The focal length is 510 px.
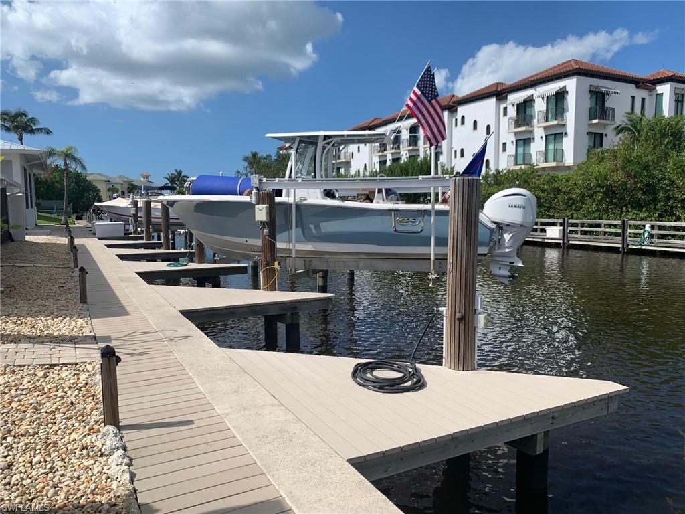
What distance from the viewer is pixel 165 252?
60.1 ft

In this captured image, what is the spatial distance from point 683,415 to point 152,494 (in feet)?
22.7

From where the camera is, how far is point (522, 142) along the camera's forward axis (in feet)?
136

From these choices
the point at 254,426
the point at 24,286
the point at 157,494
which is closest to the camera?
the point at 157,494

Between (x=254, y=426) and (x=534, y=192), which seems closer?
(x=254, y=426)

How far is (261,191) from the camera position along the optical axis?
36.5 feet

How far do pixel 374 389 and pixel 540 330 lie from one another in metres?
7.07

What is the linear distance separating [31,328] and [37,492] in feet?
15.8

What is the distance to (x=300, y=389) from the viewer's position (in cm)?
520

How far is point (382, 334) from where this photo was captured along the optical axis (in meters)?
11.1

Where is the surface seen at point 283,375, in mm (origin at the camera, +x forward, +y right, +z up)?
(5656, -643, -1297)

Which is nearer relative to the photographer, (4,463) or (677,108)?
(4,463)

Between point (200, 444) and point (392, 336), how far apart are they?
7.50 metres

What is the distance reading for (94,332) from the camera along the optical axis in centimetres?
701

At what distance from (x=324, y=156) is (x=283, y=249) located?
2752 millimetres

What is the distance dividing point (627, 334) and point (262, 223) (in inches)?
313

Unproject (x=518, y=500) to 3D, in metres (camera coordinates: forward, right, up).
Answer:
(5.10, 1.74, -2.42)

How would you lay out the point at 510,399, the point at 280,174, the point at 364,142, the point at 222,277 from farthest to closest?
the point at 280,174 → the point at 222,277 → the point at 364,142 → the point at 510,399

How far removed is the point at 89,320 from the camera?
25.5 feet

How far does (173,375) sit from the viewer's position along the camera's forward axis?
208 inches

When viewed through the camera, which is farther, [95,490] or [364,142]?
[364,142]

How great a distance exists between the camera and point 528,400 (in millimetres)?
4973

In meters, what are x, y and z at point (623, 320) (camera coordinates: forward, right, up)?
(11.69, 6.39, -1.45)
